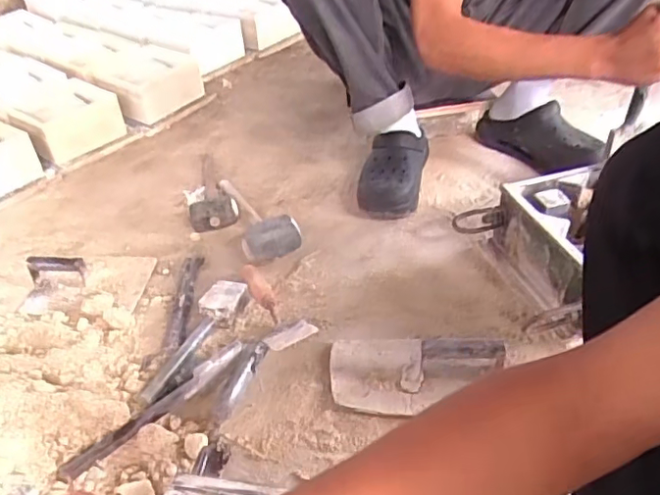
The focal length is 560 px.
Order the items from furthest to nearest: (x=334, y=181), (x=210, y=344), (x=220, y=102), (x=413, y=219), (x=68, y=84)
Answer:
(x=220, y=102), (x=68, y=84), (x=334, y=181), (x=413, y=219), (x=210, y=344)

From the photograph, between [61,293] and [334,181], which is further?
[334,181]

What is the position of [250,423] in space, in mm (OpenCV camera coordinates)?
(-106, 236, 726)

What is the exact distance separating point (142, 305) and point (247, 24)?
1034 millimetres

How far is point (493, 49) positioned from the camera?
859 mm

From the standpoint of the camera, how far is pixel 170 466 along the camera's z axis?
66.7 centimetres

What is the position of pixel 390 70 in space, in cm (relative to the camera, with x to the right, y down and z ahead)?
(10.5, -30.8, 104.5)

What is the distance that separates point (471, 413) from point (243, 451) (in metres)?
0.448

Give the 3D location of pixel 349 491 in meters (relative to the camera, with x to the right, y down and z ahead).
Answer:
(0.011, 0.139, 0.308)

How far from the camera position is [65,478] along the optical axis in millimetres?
634

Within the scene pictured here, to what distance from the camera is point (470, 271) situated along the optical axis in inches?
37.56

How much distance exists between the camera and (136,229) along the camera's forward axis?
1102 mm

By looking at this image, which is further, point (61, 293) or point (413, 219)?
point (413, 219)

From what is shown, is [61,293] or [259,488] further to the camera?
[61,293]

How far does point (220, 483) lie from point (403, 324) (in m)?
0.401

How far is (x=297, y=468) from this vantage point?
2.216 feet

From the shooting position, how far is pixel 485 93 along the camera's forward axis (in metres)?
1.249

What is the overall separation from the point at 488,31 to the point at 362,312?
44.3cm

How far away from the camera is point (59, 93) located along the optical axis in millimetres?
1347

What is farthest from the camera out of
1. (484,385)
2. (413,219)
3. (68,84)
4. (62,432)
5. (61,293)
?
(68,84)

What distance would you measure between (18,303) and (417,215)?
28.37 inches

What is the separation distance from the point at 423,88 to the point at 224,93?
24.43 inches

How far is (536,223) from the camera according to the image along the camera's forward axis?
84.2cm
